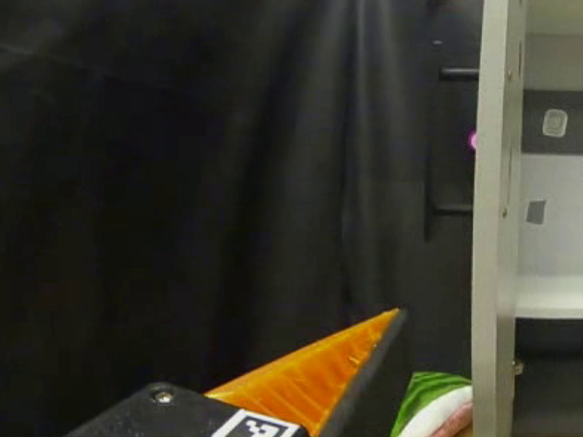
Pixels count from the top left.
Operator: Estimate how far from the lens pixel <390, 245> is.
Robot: roughly 102.4cm
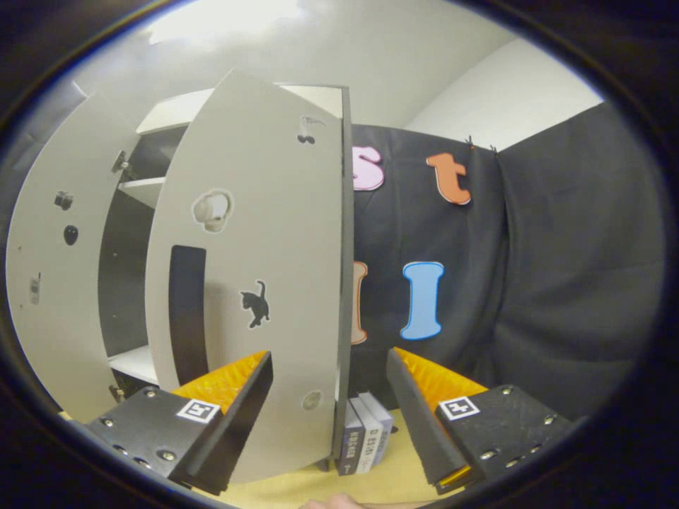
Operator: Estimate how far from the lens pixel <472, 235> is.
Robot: roughly 78.0cm
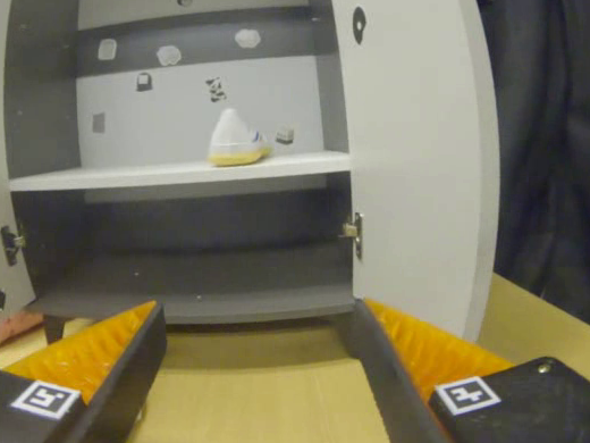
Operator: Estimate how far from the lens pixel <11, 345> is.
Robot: roughly 48.8cm
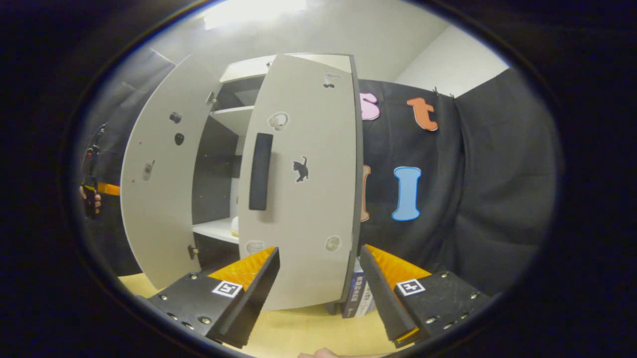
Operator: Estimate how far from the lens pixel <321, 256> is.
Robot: roughly 33.1cm
